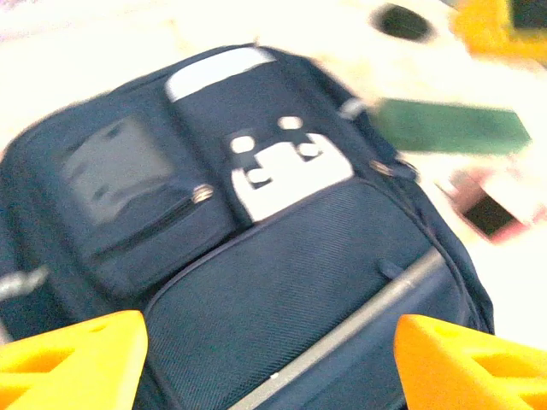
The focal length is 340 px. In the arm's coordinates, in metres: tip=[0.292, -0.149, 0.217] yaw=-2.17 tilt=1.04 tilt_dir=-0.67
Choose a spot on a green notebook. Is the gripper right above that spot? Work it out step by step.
Green notebook: at (449, 126)
Going straight down, the gripper lands at: (238, 384)
Offset right in the image: about 0.250 m
Offset up in the image: about 0.298 m
Image right, in the arm's axes = (cos(yaw), sin(yaw)) = (cos(-2.17), sin(-2.17)) = (-0.564, -0.826)
Image up, in the arm's axes = (-sin(yaw), cos(yaw)) = (0.826, -0.564)
Move = offset right * image right + offset up * image up = 0.250 * (-0.564, -0.826) + 0.298 * (0.826, -0.564) = (0.105, -0.375) m
Target = tip + move = (0.292, -0.149) + (0.105, -0.375) = (0.397, -0.524) m
Length of the move = sqrt(0.105^2 + (-0.375)^2) = 0.389 m
Lined up (within 0.02 m)? 0.389 >= 0.02, so no
